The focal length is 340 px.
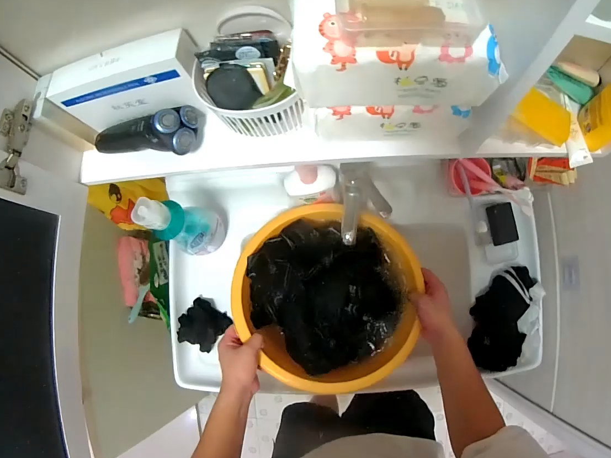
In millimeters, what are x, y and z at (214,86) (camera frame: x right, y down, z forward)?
(-92, -140, 311)

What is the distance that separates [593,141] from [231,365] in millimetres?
605

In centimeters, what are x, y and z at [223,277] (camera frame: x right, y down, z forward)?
(-17.8, 10.8, 72.8)

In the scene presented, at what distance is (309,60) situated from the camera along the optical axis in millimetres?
205

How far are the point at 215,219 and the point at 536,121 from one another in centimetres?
58.8

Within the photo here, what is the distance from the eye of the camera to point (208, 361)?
0.696m

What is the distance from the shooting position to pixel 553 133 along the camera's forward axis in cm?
30.3

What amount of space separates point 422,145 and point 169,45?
286 millimetres

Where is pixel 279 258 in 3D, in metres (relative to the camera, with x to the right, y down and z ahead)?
(-0.047, 0.053, 0.616)

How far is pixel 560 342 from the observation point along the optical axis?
0.542 m

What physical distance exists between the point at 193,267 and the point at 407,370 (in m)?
0.518

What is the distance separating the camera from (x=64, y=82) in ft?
0.956

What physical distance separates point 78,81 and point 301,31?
10.33 inches

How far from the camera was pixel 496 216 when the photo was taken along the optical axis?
624 mm

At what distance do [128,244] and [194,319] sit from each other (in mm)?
477

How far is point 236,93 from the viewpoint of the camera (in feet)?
1.038

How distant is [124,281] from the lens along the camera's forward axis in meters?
0.967

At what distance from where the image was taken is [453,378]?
458 millimetres
